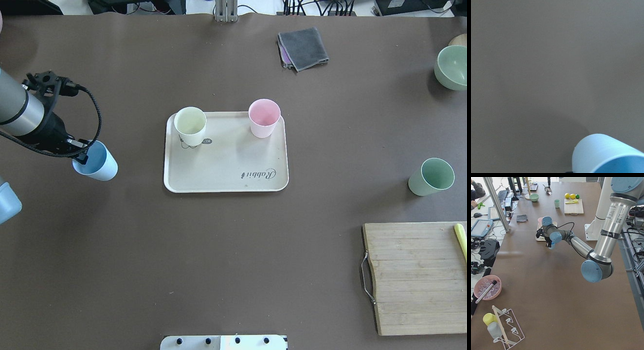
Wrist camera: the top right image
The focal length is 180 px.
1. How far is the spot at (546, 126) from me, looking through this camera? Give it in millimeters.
226 mm
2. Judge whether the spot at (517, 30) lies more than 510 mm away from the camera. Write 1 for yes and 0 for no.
0
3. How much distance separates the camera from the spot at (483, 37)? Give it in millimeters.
222 mm
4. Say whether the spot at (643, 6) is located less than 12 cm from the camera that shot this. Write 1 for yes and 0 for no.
0
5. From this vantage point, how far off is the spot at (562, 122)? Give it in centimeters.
22.9 cm
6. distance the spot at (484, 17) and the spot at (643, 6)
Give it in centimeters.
21.7 cm
